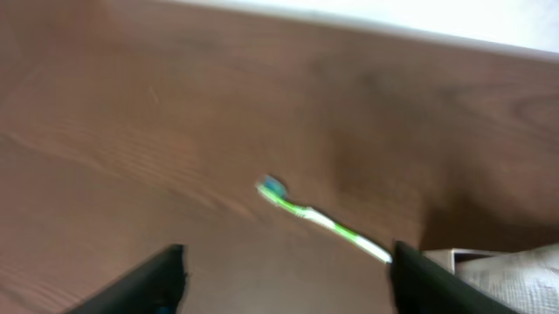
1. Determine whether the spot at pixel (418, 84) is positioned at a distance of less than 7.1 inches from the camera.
no
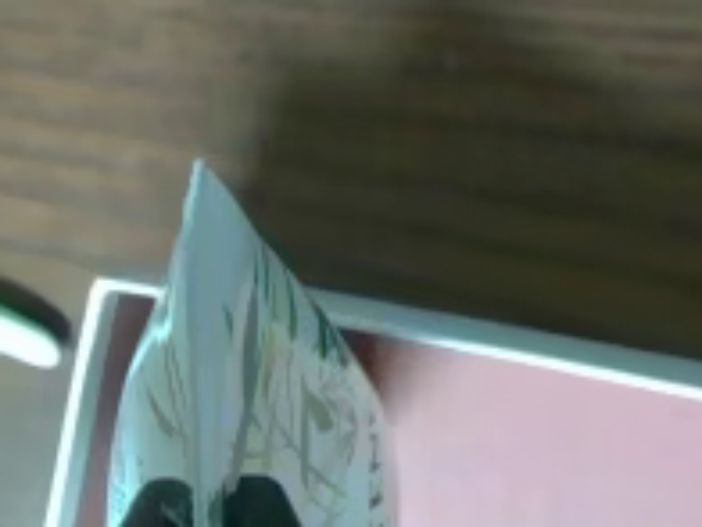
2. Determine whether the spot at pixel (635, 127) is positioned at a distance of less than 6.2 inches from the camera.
no
